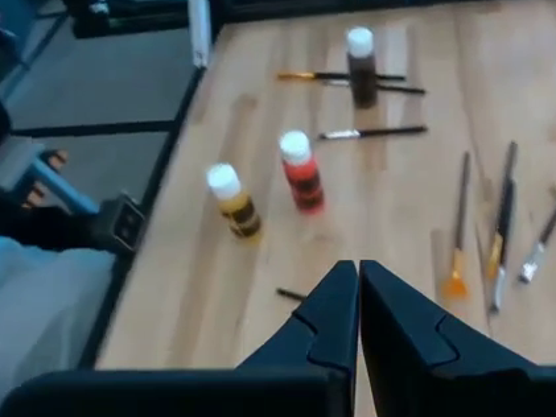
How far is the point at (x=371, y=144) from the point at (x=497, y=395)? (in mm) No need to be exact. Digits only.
484

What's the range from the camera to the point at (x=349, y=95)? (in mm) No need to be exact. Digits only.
562

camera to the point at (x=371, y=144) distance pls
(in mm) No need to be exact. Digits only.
504

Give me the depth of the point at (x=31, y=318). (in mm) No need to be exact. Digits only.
560

